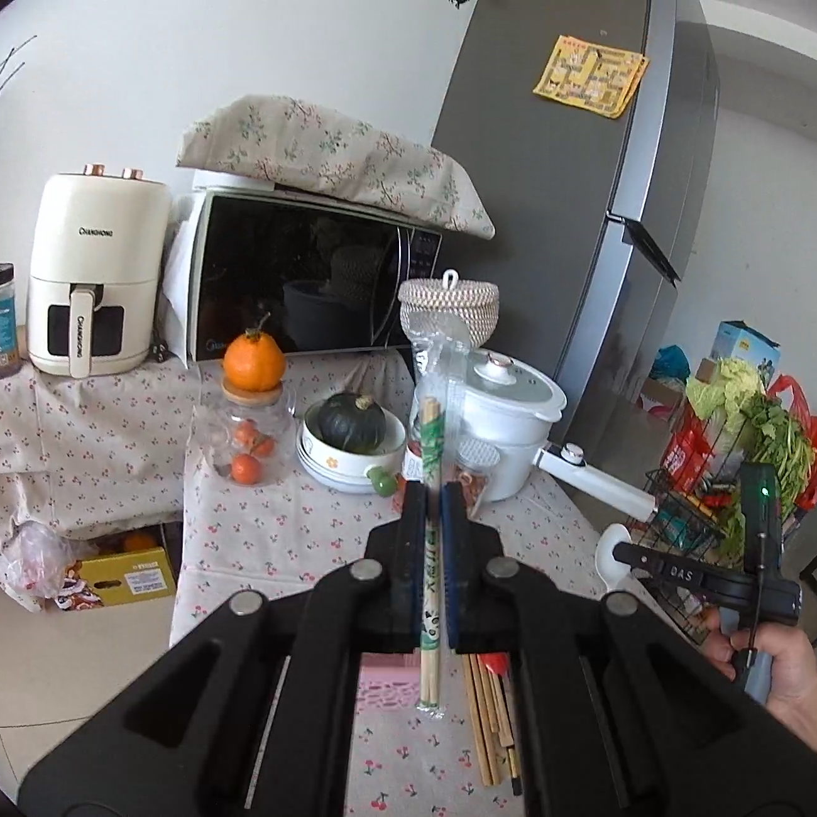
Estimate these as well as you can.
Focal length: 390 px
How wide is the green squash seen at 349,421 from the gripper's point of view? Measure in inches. 3.9
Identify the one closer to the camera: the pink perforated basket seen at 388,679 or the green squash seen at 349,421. pink perforated basket
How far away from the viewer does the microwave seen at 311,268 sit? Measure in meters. 0.558
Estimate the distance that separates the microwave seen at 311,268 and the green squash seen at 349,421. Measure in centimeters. 24.9
